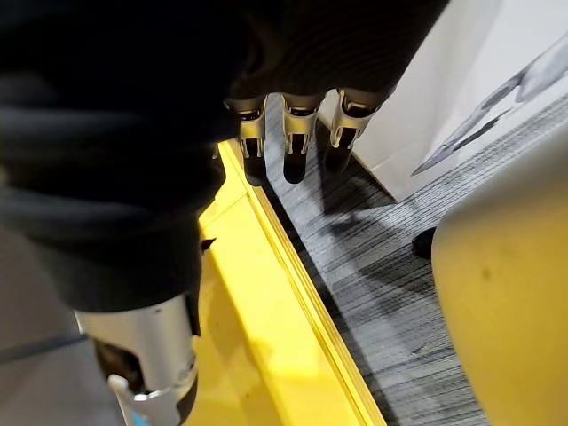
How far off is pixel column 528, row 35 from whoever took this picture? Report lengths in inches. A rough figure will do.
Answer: 7 in
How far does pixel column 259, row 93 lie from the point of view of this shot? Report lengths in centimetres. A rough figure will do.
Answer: 6 cm
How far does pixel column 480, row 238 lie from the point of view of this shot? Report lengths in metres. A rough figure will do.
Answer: 0.12 m
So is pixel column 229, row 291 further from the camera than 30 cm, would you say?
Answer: yep
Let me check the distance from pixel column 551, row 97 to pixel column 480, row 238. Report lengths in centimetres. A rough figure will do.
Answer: 43 cm
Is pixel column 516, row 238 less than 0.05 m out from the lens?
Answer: nope
